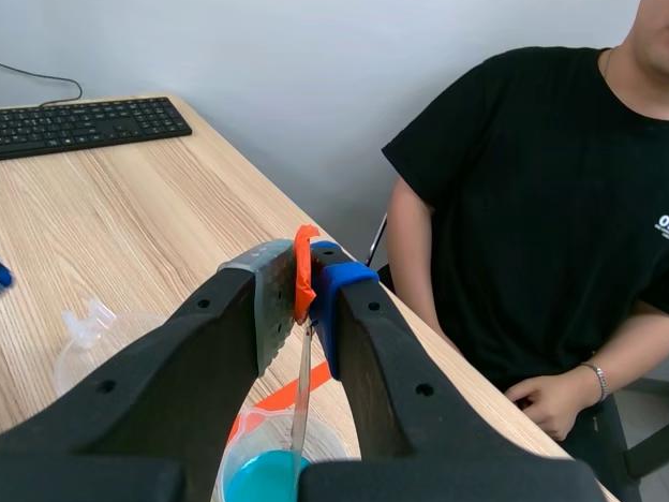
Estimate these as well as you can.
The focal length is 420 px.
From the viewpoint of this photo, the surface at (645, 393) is 1584 mm away.
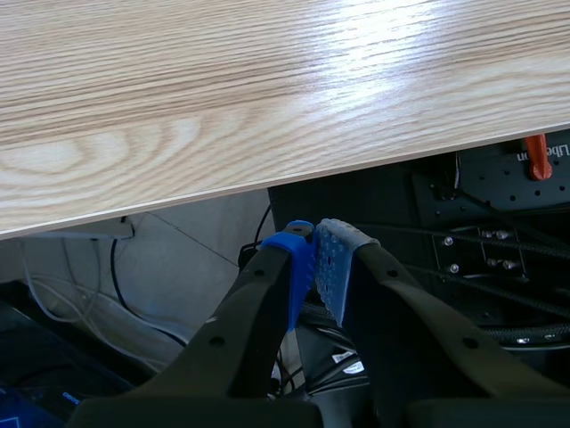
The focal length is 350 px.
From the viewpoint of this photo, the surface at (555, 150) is 400 mm away.
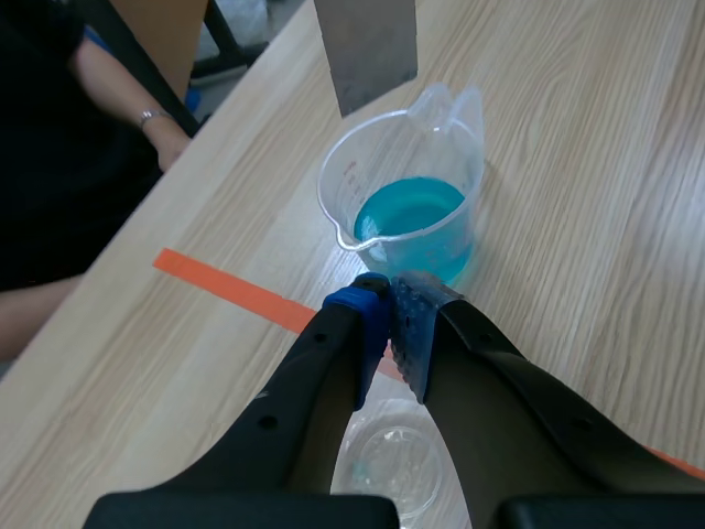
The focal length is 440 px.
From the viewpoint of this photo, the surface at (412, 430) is 257 mm away.
